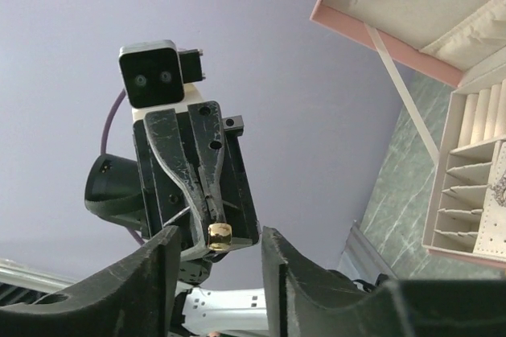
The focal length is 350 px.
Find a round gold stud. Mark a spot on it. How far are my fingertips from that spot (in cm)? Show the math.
Where the fingertips would meet: pixel (221, 235), depth ≈ 14.9 cm
Round gold stud: pixel (220, 231), depth ≈ 14.8 cm
Forward = object depth - fingertip depth = 14.8 - 14.9 = -0.1 cm
Right of the fingertips ≈ -0.1 cm
Down from the fingertips ≈ -0.2 cm
Distance = √(forward² + right² + down²) = √((-0.1)² + (-0.1)² + (-0.2)²) = 0.2 cm
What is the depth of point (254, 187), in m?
0.741
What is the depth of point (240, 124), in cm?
25.4
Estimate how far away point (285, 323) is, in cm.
7.5
